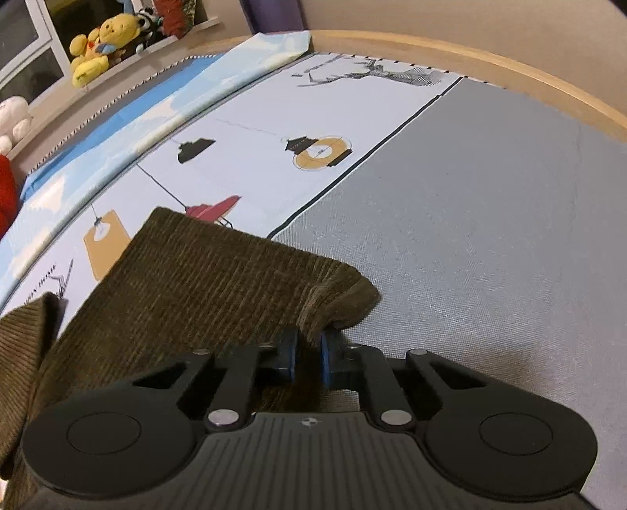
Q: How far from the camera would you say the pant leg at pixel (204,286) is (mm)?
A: Approx. 210 millimeters
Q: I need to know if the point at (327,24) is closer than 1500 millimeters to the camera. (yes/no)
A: Yes
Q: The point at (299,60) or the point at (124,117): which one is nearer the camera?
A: The point at (299,60)
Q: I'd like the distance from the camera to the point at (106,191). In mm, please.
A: Approx. 371 millimeters
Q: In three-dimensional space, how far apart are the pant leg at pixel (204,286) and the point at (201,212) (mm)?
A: Approx. 97 millimeters
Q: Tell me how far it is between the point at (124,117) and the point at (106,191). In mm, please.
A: Approx. 413 millimeters
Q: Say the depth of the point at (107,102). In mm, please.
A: Approx. 820 millimeters
